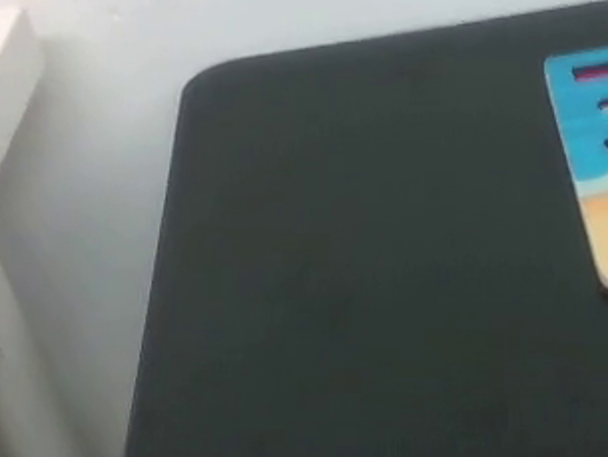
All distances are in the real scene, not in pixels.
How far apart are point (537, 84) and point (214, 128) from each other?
16.8 cm

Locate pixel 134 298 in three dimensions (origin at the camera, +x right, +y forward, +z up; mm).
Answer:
(-108, 784, -45)

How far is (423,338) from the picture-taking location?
47.2 centimetres

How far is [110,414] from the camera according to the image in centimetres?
83.7

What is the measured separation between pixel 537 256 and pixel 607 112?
0.11 meters

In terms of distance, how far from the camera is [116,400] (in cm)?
83.1

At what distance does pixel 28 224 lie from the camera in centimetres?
75.2

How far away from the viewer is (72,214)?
2.454 ft

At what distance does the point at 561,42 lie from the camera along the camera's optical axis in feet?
2.12

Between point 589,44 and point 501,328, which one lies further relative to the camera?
point 589,44

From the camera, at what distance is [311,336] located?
486 millimetres

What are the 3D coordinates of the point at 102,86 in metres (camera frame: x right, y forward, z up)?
(-0.112, 0.701, 0.079)

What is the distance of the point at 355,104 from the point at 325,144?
38mm

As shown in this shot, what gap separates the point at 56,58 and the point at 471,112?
238 millimetres

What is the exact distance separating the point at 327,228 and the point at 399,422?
13.2cm

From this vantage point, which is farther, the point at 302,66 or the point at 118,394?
the point at 118,394

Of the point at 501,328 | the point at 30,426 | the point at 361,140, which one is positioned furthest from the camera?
the point at 30,426

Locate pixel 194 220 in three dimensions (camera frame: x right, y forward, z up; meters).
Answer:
(-0.051, 0.570, 0.004)

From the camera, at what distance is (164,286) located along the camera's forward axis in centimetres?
53.2

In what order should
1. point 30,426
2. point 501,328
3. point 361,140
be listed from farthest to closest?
point 30,426, point 361,140, point 501,328

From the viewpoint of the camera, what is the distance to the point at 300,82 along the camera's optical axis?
2.175ft

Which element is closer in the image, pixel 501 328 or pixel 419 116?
pixel 501 328

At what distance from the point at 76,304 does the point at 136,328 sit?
0.04m
